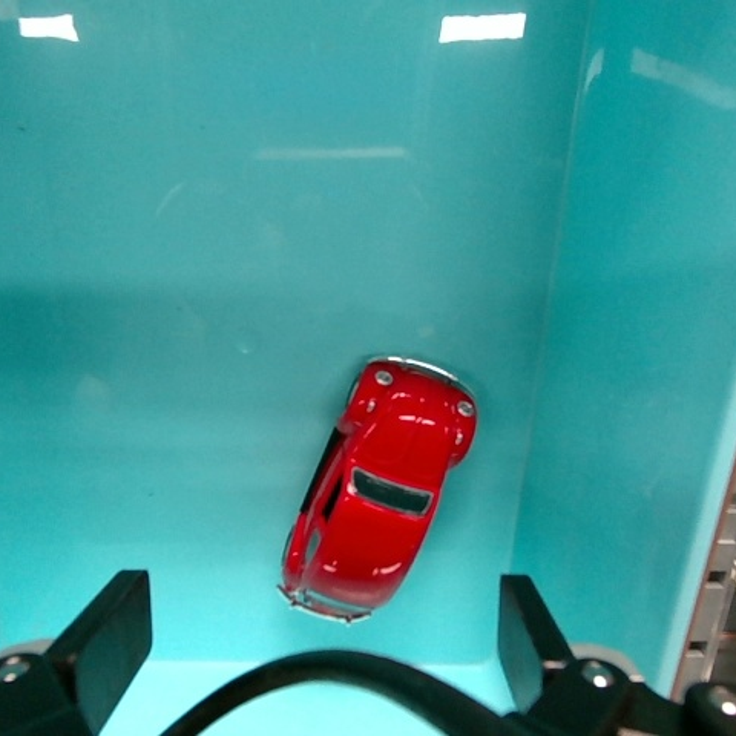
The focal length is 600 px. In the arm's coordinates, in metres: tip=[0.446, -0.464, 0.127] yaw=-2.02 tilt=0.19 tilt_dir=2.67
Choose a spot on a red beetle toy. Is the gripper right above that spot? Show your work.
Red beetle toy: at (407, 425)
Going straight down, the gripper lands at: (337, 495)
Gap right in the image ≈ 0.025 m
Gap up in the image ≈ 0.023 m
Image right, in the arm's axes = (cos(yaw), sin(yaw)) = (cos(-2.02), sin(-2.02)) = (-0.434, -0.901)
Image up, in the arm's axes = (-sin(yaw), cos(yaw)) = (0.901, -0.434)
Move = gap right * image right + gap up * image up = 0.025 * (-0.434, -0.901) + 0.023 * (0.901, -0.434) = (0.010, -0.033) m
Goal = tip + move = (0.446, -0.464) + (0.010, -0.033) = (0.456, -0.497) m
Length of the move = sqrt(0.010^2 + (-0.033)^2) = 0.034 m
Lined up (within 0.02 m)? 0.034 >= 0.02, so no
